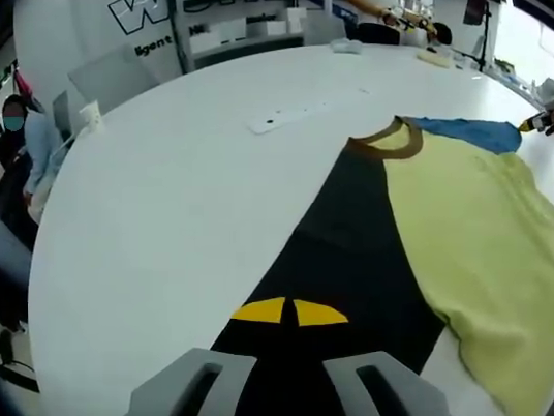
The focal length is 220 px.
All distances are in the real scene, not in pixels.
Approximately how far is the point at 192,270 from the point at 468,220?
0.267 metres

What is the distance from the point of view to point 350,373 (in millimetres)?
51

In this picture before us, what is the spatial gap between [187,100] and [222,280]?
0.440 metres

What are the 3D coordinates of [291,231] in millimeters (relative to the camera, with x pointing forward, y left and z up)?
(185, -13, -20)

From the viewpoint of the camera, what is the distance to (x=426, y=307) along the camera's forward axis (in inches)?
4.75

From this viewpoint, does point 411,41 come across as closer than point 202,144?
No

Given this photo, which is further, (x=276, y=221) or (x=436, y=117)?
(x=436, y=117)

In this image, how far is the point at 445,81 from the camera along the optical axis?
49.3 cm

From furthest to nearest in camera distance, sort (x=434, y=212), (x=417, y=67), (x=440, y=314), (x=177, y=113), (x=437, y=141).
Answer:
1. (x=417, y=67)
2. (x=177, y=113)
3. (x=437, y=141)
4. (x=434, y=212)
5. (x=440, y=314)

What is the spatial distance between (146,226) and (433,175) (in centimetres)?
32.5

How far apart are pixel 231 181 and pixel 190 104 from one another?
0.989ft

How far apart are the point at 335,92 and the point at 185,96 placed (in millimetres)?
357

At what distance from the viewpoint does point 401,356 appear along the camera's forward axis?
0.340 feet

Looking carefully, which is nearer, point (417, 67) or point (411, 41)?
point (417, 67)

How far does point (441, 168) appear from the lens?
211 mm

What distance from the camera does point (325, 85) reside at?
40.7 cm

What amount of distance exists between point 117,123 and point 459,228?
2.360 ft

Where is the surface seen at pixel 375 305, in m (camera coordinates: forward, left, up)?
(0.132, -0.068, -0.069)

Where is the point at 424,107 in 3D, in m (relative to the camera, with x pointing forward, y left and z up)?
(0.333, -0.293, 0.202)

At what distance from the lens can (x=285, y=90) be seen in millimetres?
397

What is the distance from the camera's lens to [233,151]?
26.9 centimetres

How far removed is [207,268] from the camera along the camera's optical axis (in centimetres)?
16.9

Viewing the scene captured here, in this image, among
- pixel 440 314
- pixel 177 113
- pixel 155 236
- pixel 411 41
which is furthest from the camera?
pixel 411 41
